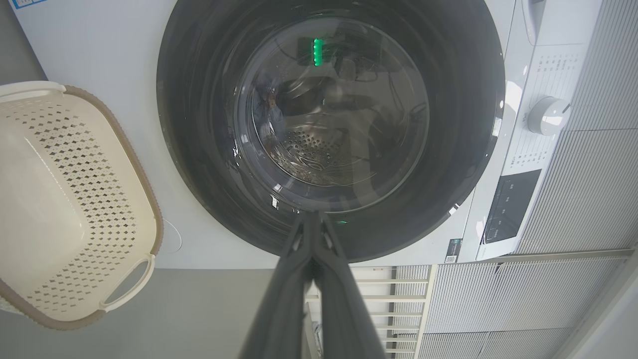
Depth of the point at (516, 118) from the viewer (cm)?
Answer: 37.8 centimeters
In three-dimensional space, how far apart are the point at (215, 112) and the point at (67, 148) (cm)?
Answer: 26.9 centimeters
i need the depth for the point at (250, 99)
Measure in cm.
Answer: 38.9 centimeters
